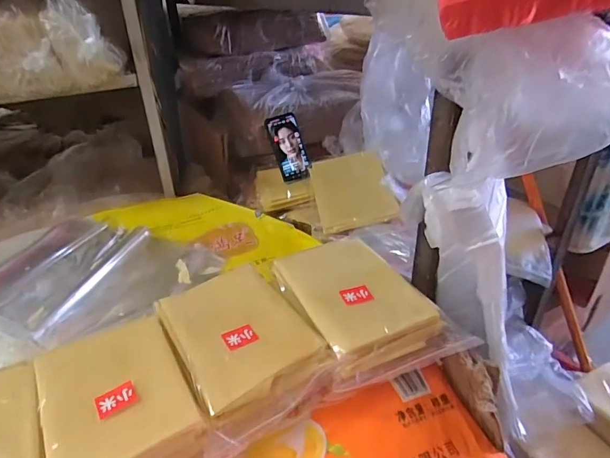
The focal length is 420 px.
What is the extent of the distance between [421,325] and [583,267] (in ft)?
2.712

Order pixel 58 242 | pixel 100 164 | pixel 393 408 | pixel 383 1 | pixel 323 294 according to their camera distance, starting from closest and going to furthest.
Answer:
pixel 383 1, pixel 393 408, pixel 323 294, pixel 58 242, pixel 100 164

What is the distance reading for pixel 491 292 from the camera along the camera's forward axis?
515mm

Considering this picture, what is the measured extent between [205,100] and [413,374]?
3.107 ft

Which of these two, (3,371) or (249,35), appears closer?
(3,371)

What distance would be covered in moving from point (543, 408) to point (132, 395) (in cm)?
86.7

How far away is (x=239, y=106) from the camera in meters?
1.050

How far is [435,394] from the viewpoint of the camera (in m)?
0.554

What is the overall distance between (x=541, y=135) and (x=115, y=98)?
1.159 metres

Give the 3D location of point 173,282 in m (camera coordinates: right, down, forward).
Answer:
(-0.237, 0.096, 0.735)

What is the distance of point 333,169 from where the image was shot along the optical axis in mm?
953

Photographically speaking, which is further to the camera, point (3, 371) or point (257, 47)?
point (257, 47)

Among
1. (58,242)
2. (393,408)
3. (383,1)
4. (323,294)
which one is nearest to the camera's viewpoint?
(383,1)

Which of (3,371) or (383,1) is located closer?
(383,1)

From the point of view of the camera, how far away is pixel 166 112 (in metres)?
1.366

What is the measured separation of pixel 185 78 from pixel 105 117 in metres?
0.268

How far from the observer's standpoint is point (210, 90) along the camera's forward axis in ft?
3.913

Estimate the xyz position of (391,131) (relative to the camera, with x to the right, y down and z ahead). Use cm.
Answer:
(17.0, -19.4, 84.0)

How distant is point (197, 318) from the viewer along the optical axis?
0.559 metres

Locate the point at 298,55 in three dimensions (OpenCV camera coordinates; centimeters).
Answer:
(-2.3, -55.3, 132.7)

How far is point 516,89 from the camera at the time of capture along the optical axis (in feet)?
1.169

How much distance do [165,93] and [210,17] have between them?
28.8 centimetres

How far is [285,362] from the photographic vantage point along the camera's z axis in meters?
0.484
